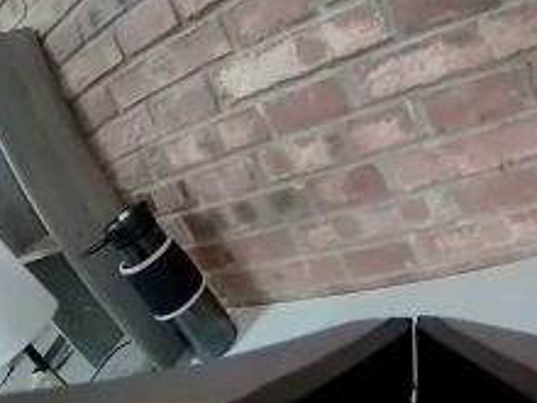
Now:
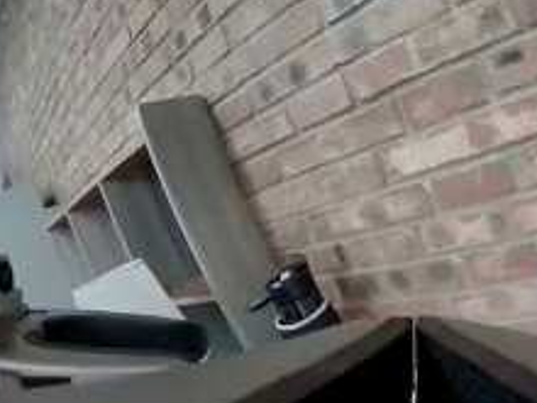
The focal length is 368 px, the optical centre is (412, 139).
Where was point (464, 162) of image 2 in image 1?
[296, 80]
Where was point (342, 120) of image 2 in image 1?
[170, 42]
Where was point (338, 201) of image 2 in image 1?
[173, 132]
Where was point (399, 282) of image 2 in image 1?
[244, 214]
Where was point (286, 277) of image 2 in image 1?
[125, 217]
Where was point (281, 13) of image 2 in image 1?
out of view
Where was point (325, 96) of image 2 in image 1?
[151, 16]
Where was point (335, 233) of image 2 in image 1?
[175, 167]
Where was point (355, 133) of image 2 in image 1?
[183, 54]
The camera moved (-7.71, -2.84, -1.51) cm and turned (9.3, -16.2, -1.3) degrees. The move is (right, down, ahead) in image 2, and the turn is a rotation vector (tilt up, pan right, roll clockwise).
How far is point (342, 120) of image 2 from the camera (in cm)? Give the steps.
Match in image 1: (170, 42)
Lens distortion: too large to triangulate
Estimated depth ≈ 51.2 cm
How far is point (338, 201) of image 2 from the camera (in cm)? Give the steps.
Match in image 1: (173, 132)
Lens distortion: too large to triangulate
Estimated depth ≈ 54.9 cm
